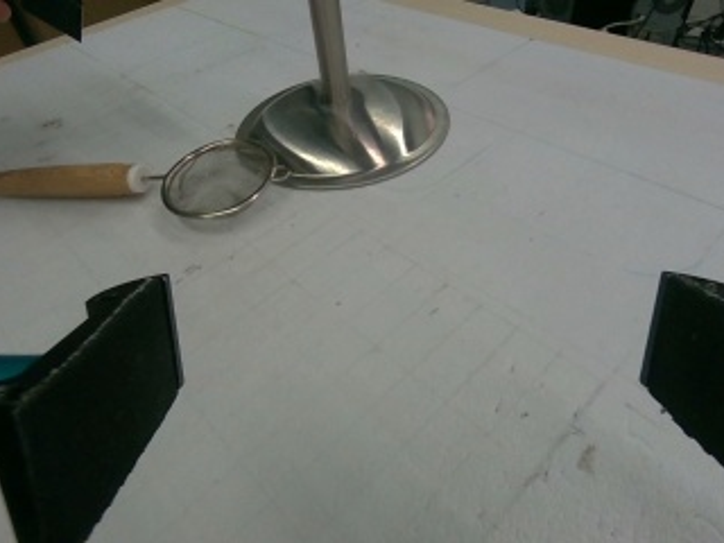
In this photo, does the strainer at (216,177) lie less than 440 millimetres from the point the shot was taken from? Yes
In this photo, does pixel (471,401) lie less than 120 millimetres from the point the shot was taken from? No
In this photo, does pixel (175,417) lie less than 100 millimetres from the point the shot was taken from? No
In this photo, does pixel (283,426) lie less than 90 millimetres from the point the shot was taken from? No
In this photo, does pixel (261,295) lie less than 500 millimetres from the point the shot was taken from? Yes
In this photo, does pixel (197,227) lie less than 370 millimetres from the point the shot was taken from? Yes
